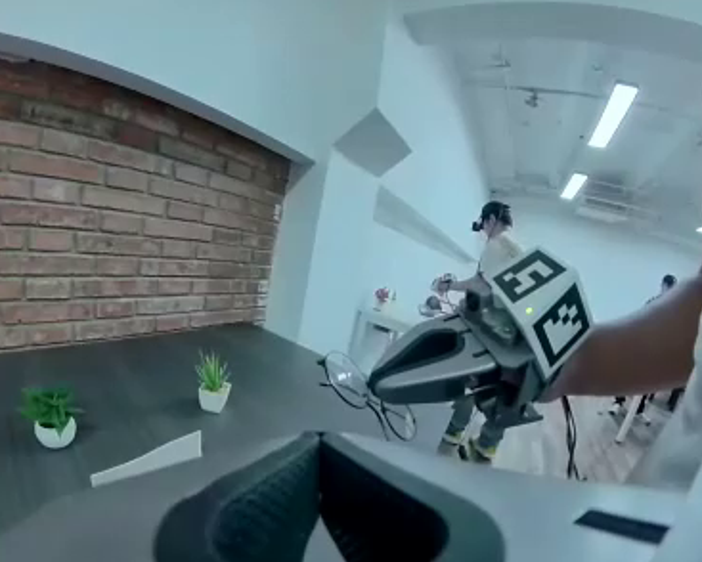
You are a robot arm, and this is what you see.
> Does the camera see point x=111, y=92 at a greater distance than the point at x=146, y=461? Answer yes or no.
yes
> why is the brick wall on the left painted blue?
It isn't blue, it's reddish-brown.
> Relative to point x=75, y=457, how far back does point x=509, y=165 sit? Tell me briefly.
The extra depth of point x=509, y=165 over point x=75, y=457 is 421.1 centimeters.
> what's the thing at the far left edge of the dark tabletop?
a small potted green plant
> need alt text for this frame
A hand-held gripper holds a pair of glasses above a dark table beside a brick wall in a bright white room.
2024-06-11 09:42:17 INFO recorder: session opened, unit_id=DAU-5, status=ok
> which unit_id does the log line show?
The log line shows unit_id DAU-5.
